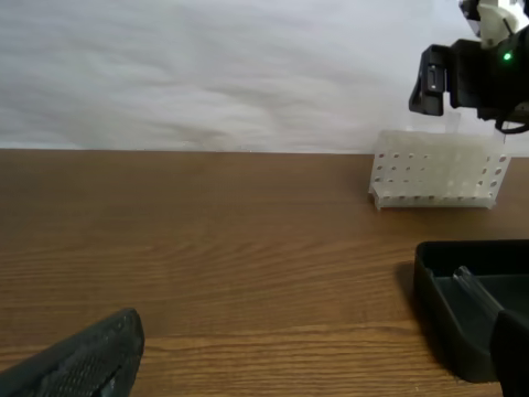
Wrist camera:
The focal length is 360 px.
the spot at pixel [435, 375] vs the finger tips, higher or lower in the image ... lower
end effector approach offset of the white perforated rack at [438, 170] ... 0.381 meters
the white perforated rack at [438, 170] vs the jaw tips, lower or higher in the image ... higher
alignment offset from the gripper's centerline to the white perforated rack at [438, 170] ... right: 0.155 meters / down: 0.103 meters
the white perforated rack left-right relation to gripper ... right
